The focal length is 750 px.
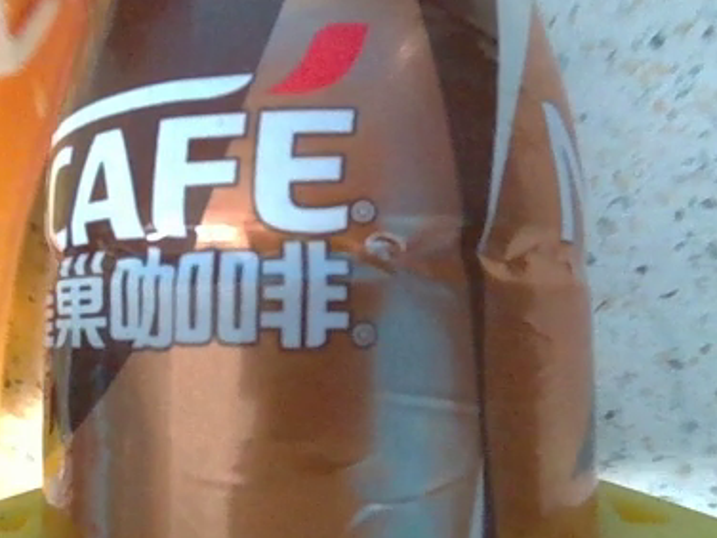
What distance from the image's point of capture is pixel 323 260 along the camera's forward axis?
61 mm

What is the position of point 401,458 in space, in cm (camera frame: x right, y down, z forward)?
(0.3, 1.5, 6.1)

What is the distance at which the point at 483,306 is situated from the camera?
66 mm

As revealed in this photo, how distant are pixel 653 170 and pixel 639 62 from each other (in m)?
0.020

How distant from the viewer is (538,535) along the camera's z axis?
0.067m

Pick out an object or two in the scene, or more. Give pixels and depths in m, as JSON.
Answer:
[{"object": "brown coffee bottle", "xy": [283, 275], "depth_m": 0.061}]

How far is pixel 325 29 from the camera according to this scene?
0.064 metres

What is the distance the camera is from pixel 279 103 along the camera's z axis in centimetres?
6.3

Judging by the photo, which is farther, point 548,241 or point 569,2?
point 569,2

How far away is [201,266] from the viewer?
2.42 inches

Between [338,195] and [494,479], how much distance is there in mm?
27

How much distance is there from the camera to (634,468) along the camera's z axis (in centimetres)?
13.6

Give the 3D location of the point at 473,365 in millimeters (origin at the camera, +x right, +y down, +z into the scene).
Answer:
(10, 8, 64)

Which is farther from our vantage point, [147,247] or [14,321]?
[14,321]

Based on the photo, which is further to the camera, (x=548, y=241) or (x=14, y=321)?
(x=14, y=321)

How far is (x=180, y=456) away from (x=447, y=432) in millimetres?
22

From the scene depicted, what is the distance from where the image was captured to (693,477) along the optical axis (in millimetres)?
134
